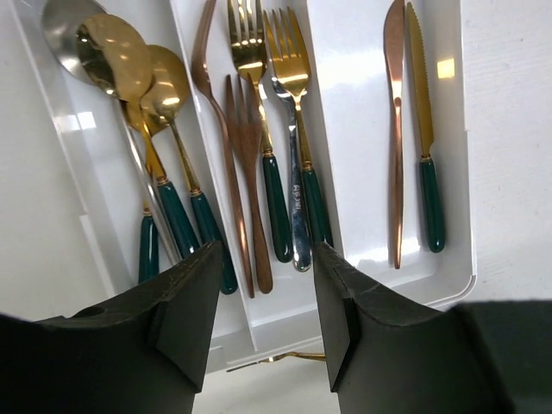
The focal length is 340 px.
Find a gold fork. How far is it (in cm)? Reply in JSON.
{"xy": [290, 64], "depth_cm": 22.3}
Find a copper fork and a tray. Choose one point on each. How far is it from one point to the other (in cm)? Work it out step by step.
Copper fork: pixel (244, 124), depth ≈ 23.5 cm
Tray: pixel (348, 109), depth ≈ 25.5 cm
Gap across the image ≈ 7.8 cm
Depth gap = 25.5 − 23.5 = 2.0 cm
Straight-line distance = √(gap across the image² + depth gap²) = √(7.8² + 2.0²) = 8.1 cm
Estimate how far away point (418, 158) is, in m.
0.275
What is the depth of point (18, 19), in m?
0.174
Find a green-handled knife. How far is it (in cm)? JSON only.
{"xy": [434, 215], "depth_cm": 27.9}
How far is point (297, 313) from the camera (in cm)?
28.7
